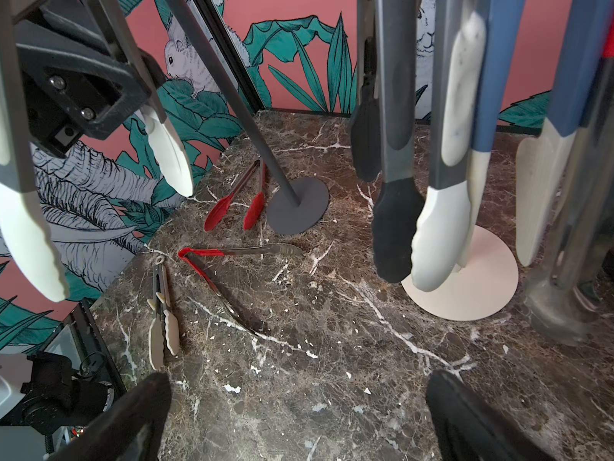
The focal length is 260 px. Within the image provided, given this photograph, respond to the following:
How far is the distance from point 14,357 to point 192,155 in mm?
560

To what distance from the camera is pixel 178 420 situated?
38.7cm

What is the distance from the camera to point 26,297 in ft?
1.827

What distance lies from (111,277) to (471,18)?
0.860 meters

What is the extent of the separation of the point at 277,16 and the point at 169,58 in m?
0.286

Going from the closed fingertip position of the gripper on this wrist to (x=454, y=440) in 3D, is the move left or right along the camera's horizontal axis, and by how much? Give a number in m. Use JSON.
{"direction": "right", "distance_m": 0.050}

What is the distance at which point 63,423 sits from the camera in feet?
1.226

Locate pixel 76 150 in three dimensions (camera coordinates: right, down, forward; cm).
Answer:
(-51.2, -16.5, 54.8)

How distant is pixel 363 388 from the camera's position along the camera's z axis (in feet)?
1.077

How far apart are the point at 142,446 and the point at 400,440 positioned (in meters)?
0.307

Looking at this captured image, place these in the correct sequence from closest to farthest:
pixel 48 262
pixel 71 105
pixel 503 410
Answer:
pixel 48 262
pixel 71 105
pixel 503 410

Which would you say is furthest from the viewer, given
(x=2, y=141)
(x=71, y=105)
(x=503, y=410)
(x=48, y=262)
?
(x=503, y=410)

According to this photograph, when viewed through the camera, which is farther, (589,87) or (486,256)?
(486,256)

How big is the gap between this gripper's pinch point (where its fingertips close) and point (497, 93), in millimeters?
140

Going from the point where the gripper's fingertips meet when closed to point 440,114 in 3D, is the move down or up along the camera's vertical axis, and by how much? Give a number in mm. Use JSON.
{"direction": "up", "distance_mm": 100}

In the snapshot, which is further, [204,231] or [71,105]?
[204,231]

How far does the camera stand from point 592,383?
0.267 m

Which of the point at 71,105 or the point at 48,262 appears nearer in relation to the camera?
the point at 48,262

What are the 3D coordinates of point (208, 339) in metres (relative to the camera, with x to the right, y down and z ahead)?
(-0.176, 0.180, 0.446)

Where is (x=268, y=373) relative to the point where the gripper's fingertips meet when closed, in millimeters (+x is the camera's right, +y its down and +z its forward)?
(-54, 147, 285)

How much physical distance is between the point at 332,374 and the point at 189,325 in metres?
0.289

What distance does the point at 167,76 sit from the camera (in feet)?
2.117

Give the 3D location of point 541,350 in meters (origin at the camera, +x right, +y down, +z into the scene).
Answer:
(0.256, 0.122, 0.292)

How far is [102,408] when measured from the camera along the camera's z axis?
422 millimetres

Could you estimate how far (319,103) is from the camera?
708 millimetres

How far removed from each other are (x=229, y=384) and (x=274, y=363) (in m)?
0.080

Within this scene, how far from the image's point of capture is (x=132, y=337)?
1.679 feet
